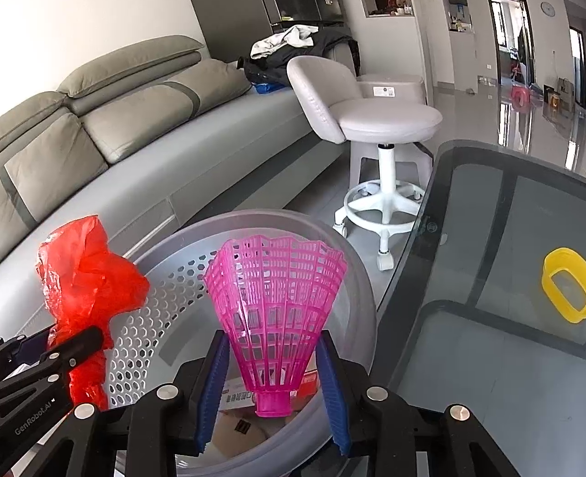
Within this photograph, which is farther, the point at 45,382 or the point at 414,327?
the point at 414,327

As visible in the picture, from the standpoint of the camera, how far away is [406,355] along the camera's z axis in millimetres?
171

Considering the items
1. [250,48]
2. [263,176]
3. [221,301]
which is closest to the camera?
[221,301]

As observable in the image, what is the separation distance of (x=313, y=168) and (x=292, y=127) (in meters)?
0.222

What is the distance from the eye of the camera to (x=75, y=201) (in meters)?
0.626

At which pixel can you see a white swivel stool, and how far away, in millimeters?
(379,124), 589 millimeters

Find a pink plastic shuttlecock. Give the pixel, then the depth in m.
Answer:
(277, 307), 0.101 m

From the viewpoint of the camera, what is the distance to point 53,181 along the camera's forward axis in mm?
671

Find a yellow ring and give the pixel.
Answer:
(573, 291)

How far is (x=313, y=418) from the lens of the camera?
115 millimetres

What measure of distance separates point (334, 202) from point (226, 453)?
950 millimetres

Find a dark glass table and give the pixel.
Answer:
[498,375]

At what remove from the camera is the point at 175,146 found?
2.060 ft

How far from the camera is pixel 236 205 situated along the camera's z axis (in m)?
0.717

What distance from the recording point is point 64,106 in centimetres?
78.1

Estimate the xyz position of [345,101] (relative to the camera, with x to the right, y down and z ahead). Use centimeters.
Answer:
(16.6, -42.2, 77.8)

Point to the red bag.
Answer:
(88, 279)

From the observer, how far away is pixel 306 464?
0.123m

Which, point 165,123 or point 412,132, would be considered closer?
point 412,132

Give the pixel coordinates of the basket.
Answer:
(161, 302)

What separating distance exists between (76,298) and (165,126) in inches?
39.43

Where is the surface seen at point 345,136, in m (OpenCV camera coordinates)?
(0.130, -0.249, 0.643)

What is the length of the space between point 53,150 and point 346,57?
1.196m
